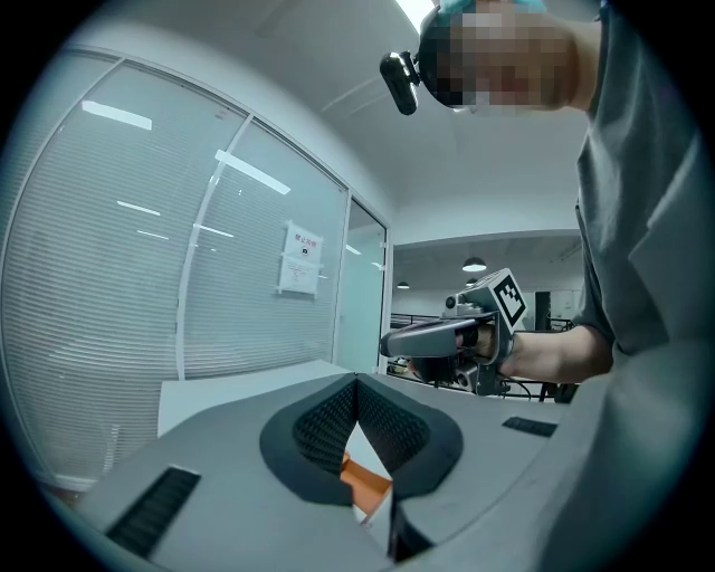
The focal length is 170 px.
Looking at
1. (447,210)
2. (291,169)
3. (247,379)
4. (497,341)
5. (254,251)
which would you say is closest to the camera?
(497,341)

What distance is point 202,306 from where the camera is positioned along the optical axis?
2.168 feet

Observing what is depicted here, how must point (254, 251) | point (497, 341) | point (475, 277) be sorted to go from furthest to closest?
point (475, 277), point (254, 251), point (497, 341)

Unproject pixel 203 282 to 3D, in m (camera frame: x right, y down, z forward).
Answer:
(-0.775, -0.017, 0.670)

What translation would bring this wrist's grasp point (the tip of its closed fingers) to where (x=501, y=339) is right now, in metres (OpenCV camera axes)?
(0.154, 0.008, 0.044)

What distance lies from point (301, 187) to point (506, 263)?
20.750ft

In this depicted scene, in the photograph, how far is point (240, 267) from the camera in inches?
32.82

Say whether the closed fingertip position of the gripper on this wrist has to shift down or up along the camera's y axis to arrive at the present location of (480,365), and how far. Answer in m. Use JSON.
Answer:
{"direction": "down", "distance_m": 0.044}

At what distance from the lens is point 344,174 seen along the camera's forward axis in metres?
1.55

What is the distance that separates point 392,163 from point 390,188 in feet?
1.55

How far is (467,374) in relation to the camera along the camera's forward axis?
16.8cm

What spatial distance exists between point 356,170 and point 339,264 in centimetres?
117.1

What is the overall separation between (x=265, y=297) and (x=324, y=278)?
51.4 cm

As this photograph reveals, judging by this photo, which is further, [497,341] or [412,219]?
[412,219]

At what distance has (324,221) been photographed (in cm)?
135.5

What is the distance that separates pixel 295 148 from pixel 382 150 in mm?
1667

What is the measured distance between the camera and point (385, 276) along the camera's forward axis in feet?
7.50

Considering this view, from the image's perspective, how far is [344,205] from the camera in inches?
61.93

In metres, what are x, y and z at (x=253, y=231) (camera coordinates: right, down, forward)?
(-0.629, -0.319, 0.883)

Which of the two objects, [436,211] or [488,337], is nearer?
[488,337]

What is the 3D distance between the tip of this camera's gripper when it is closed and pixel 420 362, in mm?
116

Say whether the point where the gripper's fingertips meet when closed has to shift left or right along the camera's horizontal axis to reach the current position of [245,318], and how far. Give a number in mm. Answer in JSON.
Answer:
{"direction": "left", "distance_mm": 654}

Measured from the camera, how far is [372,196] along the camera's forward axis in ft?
6.51

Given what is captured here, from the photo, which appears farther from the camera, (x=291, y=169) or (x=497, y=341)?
(x=291, y=169)

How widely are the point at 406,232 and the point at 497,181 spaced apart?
152.6 cm

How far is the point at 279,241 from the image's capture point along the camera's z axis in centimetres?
103.0

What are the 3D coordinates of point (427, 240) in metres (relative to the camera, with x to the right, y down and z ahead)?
(0.928, -0.609, 2.162)
